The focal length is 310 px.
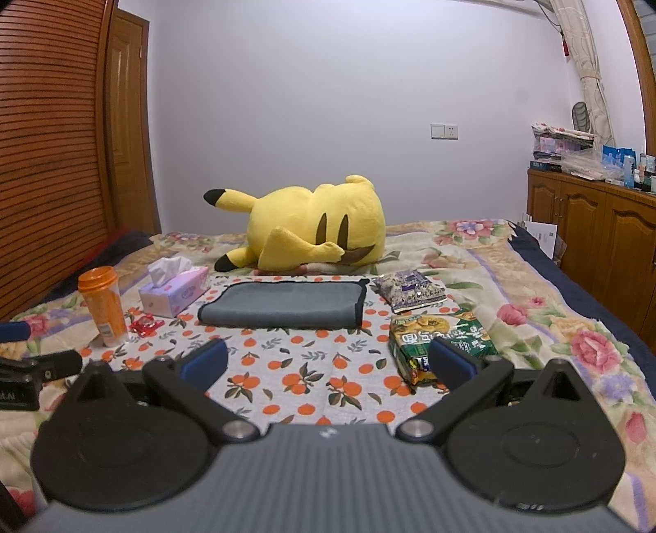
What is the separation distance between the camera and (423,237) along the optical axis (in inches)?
39.74

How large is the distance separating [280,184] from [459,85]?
129.3 centimetres

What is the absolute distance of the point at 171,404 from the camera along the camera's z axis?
0.217 ft

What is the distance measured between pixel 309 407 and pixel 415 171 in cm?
165.3

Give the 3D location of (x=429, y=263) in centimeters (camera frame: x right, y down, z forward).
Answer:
(27.4, -1.6, 79.8)

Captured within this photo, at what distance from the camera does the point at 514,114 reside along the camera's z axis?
1475 mm

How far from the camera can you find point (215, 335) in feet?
1.604

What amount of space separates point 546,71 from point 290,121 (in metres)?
1.785

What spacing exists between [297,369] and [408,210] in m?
1.567

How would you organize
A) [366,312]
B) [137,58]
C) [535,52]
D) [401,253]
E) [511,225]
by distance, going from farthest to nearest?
1. [137,58]
2. [535,52]
3. [511,225]
4. [401,253]
5. [366,312]

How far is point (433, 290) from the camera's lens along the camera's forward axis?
57.1cm

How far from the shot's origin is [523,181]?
5.294ft

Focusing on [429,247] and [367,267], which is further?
[429,247]

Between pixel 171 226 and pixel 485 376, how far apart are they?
230.1 centimetres

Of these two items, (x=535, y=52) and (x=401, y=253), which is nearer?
(x=401, y=253)

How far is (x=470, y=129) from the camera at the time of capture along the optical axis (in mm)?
1566

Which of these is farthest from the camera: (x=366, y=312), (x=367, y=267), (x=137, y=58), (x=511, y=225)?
(x=137, y=58)

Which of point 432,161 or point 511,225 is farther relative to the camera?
point 432,161

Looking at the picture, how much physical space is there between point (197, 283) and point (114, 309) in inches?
8.50

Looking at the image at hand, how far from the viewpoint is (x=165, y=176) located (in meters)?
1.873

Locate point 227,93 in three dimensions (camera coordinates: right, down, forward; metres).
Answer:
(-0.658, -1.136, 1.640)

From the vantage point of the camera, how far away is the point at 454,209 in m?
1.749

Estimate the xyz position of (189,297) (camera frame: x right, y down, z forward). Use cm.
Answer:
(-29.8, 5.9, 59.8)
